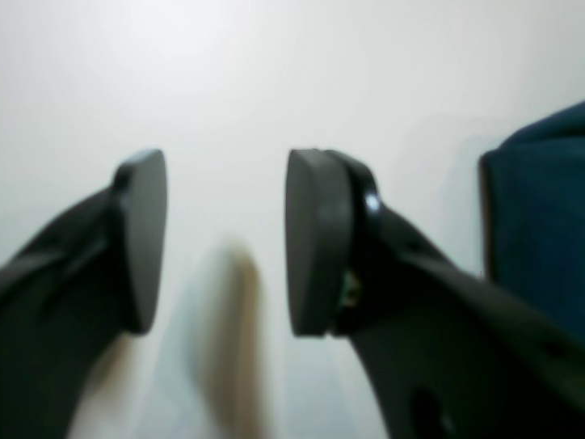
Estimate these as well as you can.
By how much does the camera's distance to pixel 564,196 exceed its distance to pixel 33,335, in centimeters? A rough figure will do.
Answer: About 10 cm.
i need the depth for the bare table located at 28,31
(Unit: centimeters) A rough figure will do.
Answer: 13 cm or so.
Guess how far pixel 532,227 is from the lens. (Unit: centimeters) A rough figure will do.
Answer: About 17 cm.
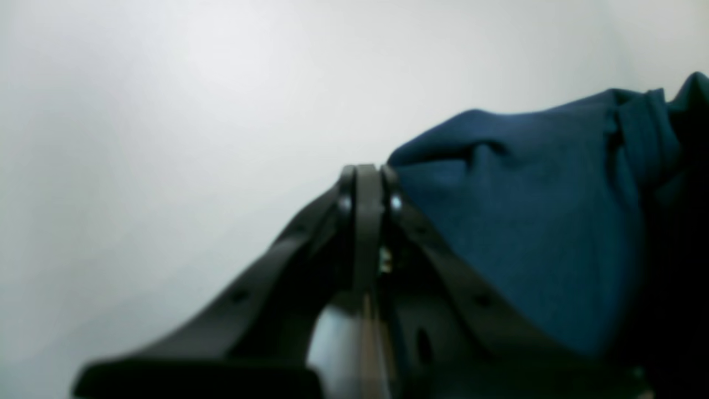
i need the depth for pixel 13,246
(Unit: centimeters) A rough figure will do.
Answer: 8 cm or so.
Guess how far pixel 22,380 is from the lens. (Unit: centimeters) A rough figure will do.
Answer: About 8 cm.
